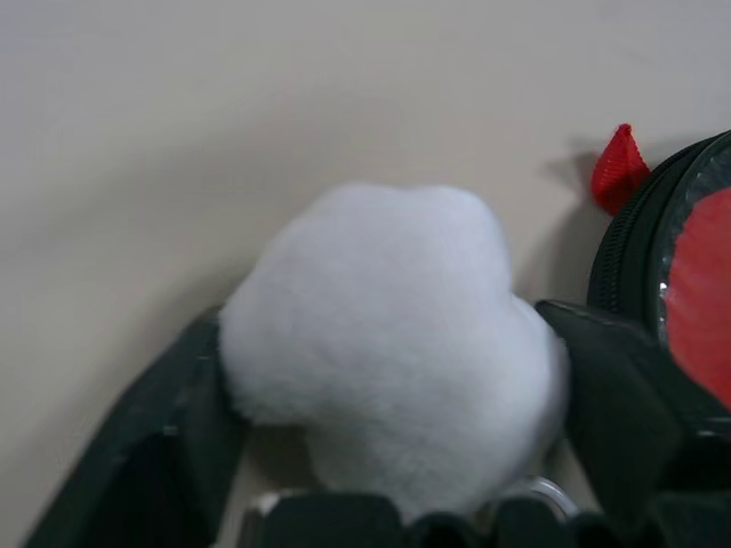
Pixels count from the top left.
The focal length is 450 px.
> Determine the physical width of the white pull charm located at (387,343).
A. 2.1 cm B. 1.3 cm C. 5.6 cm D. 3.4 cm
C
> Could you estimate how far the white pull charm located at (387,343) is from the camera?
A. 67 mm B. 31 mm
A
